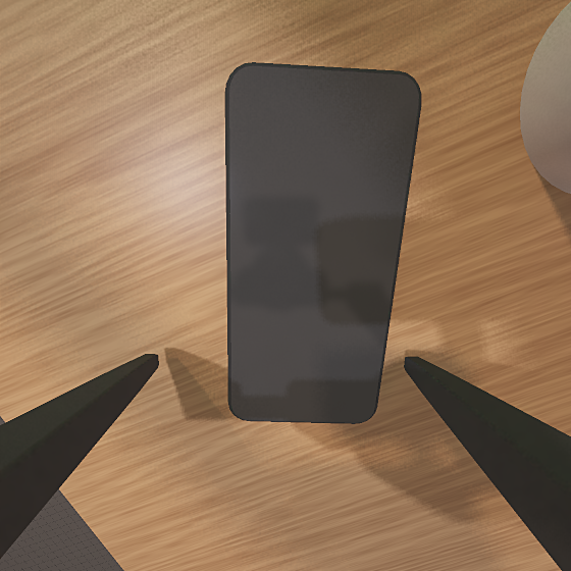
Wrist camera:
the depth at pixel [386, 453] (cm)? 13.9 centimeters.
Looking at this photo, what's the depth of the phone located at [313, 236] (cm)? 10.3 centimeters.
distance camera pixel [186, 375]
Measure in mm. 126 millimeters.
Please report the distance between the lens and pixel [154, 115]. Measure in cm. 10.0 centimeters.
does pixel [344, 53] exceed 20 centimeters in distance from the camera No.
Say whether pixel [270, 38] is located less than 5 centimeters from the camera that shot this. No.
